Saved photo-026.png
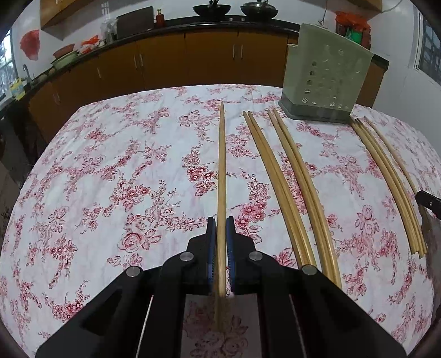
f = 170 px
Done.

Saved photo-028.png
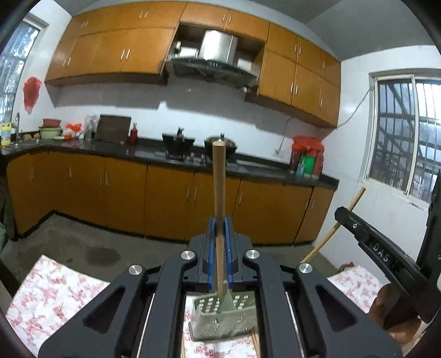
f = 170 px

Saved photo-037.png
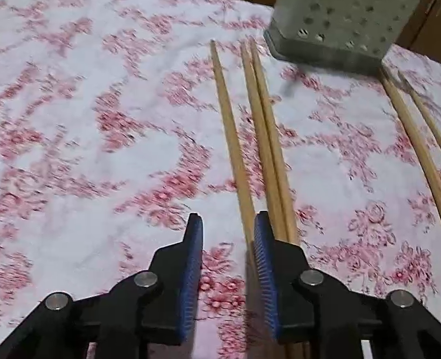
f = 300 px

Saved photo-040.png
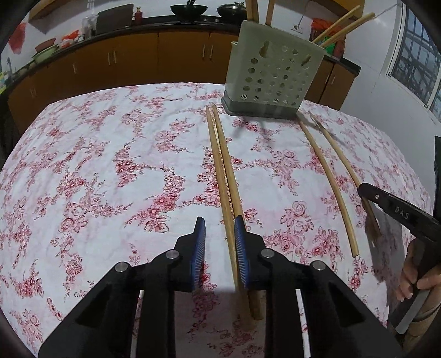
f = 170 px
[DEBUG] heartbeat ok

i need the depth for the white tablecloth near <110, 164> Around 0.156 m
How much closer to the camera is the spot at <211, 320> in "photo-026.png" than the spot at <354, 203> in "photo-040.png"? 0.087 m
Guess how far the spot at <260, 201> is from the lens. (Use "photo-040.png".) Around 0.156 m
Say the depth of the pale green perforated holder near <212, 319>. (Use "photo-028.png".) Around 0.192 m
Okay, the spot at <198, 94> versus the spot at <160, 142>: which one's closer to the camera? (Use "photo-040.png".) The spot at <160, 142>
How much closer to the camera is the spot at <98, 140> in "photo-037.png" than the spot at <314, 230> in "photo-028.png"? 1.566 m
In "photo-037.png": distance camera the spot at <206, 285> Around 0.138 m
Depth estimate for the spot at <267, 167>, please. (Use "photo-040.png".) Around 0.185 m
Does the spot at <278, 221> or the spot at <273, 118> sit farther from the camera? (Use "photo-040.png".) The spot at <273, 118>
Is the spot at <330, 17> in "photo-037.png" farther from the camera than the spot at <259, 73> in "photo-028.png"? No
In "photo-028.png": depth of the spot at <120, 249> Around 1.175 m
